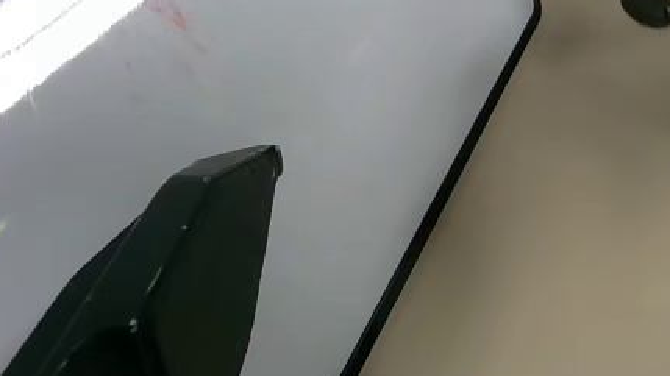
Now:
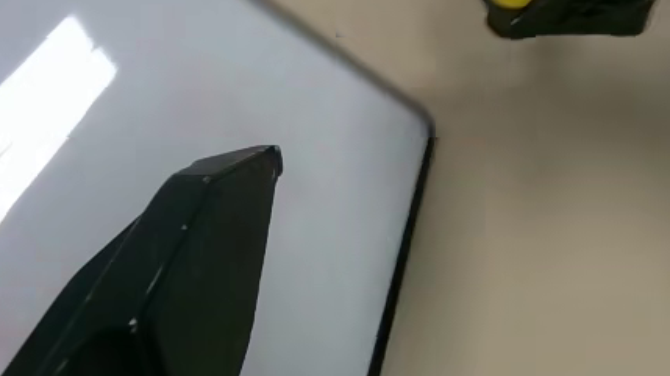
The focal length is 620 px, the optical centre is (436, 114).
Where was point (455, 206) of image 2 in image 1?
[536, 84]
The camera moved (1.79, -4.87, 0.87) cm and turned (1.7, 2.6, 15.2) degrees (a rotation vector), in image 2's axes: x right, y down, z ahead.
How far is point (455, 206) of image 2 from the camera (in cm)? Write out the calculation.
Match in image 1: (536, 84)
Lens distortion: small
Corrected for the turn = (536, 84) rotated by (-1.7, -2.6, -15.2) degrees = (499, 81)
Parallax in y = 81 − 206 = -125 px
Pixels from centre = 81 − 114 = -33 px
Depth = (focal length × move down − pixels from centre × move ahead) ÷ parallax = (620 × (-4.87) − (-33) × 0.87) ÷ (-125) = (-3019.4 − (-28.71)) ÷ (-125) = -2990.69 ÷ (-125) = 23.9 cm
